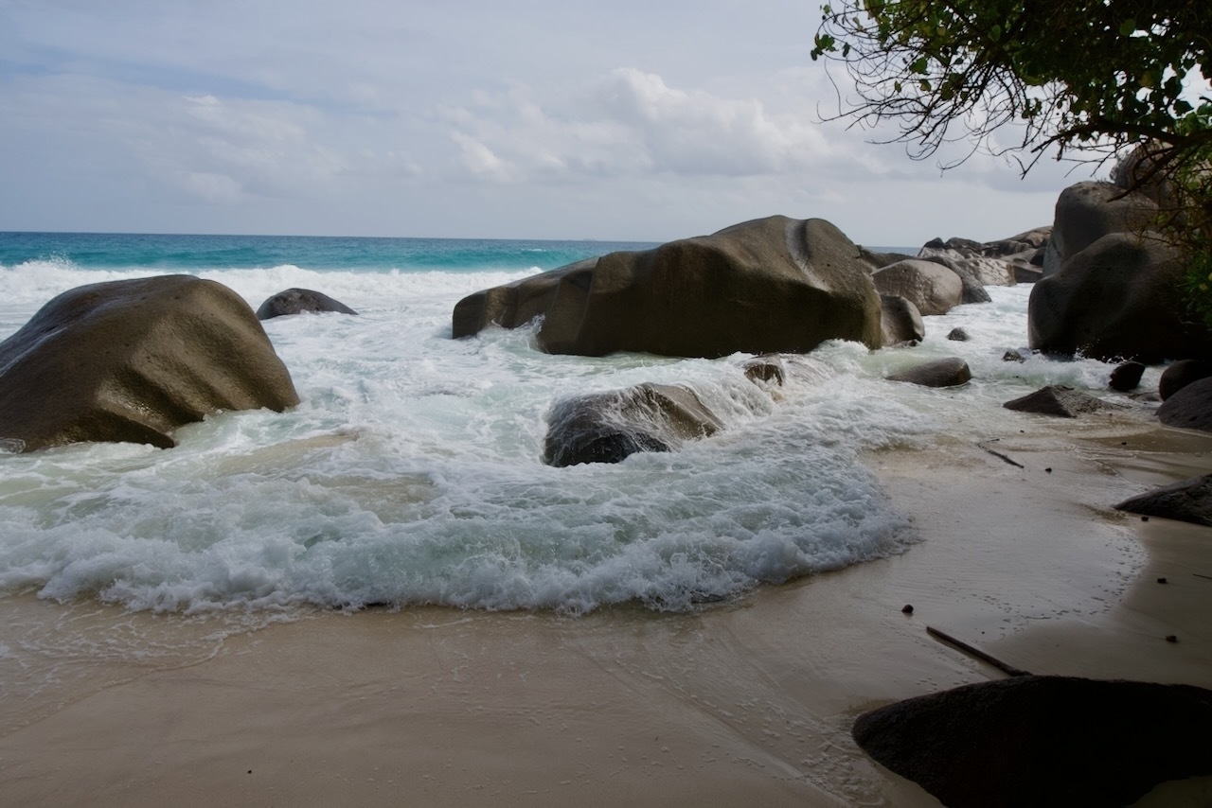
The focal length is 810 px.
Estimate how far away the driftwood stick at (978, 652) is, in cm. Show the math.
Endpoints: (925, 627), (1028, 675)
Physical size ≈ 42.8 cm
Size in pixels = √((1028 − 925)² + (675 − 627)²) = 114 px
Depth = focal length × physical size / size in pixels = 810 × 42.8 / 114 = 304.1 cm
